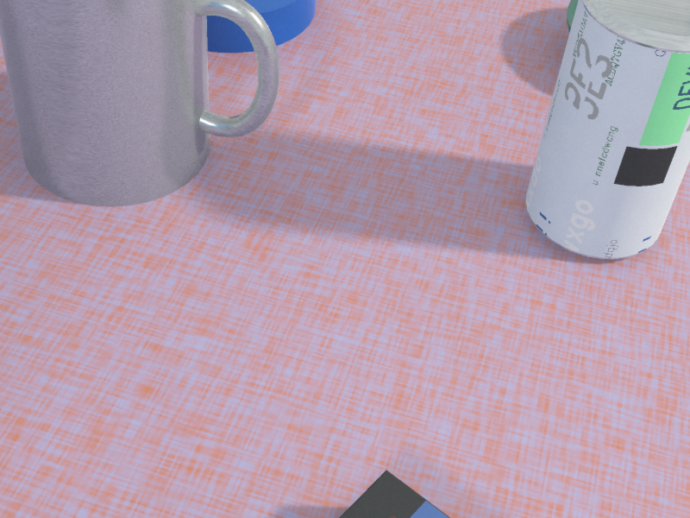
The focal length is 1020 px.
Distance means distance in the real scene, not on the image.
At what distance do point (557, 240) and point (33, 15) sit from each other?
25.0 centimetres

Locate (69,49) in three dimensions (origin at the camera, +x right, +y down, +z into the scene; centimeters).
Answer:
(-11.3, -8.6, 41.9)

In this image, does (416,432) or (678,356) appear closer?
(416,432)

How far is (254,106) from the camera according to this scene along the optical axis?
470 mm

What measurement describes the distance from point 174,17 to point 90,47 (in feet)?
0.12

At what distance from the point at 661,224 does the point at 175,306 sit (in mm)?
225

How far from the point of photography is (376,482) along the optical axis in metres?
0.35

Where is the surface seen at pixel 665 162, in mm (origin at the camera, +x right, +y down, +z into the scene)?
(136, -41, 436)

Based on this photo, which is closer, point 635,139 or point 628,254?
point 635,139

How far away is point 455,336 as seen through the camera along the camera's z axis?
1.442 feet

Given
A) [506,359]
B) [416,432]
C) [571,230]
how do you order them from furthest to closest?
[571,230] → [506,359] → [416,432]

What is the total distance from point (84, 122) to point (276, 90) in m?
0.09

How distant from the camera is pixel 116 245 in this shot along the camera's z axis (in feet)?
1.52

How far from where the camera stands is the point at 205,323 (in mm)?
434

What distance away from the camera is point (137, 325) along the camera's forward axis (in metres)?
0.43

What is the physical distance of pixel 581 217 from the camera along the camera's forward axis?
46.1 centimetres

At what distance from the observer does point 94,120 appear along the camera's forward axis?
0.44 meters
